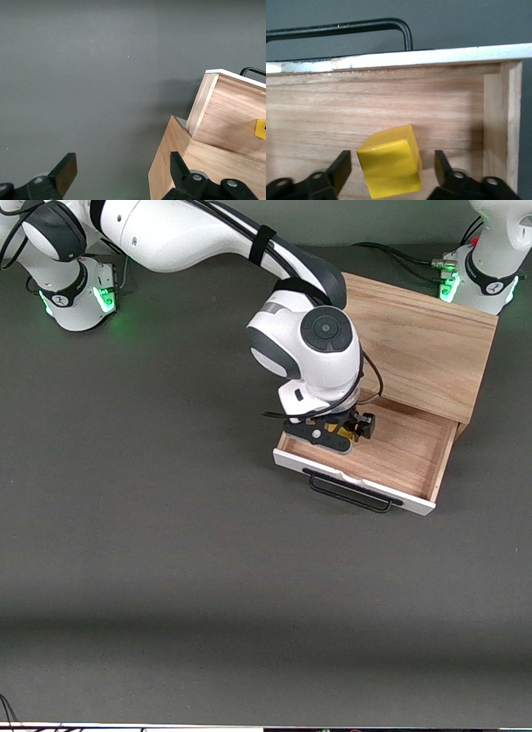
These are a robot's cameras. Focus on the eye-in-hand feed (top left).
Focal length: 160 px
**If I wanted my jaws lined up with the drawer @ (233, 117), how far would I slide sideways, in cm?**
right 28.4 cm

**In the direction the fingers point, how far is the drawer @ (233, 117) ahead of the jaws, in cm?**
roughly 28.2 cm

